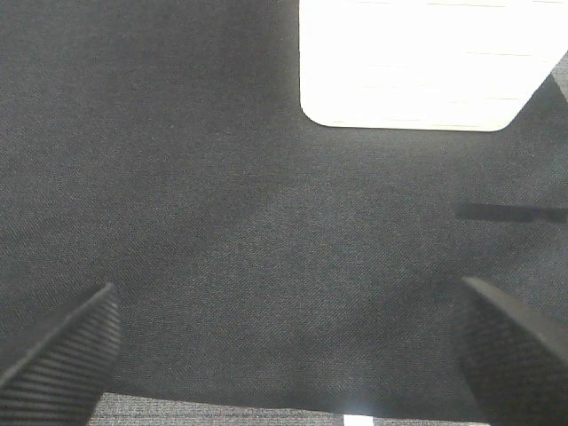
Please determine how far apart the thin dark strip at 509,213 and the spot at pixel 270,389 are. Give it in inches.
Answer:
About 9.9 inches, straight-line.
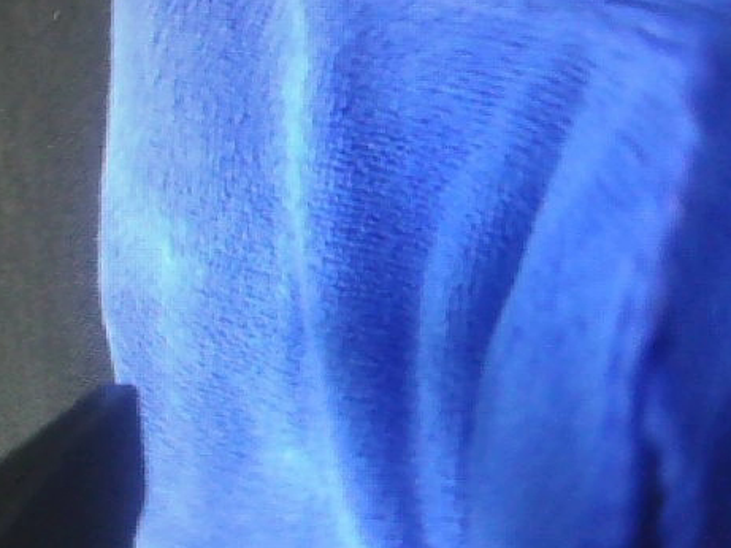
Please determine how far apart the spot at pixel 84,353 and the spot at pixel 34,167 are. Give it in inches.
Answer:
About 2.2 inches, straight-line.
